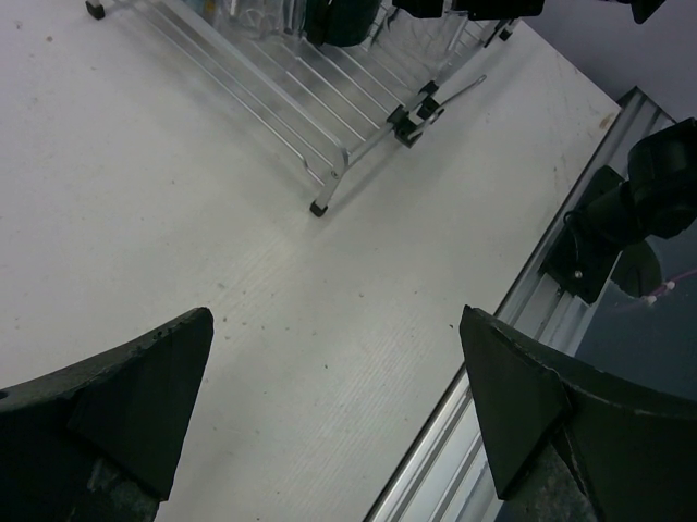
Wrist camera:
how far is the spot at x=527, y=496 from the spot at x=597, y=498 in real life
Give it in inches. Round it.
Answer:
1 inch.
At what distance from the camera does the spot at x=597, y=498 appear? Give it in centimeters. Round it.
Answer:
7 centimeters.
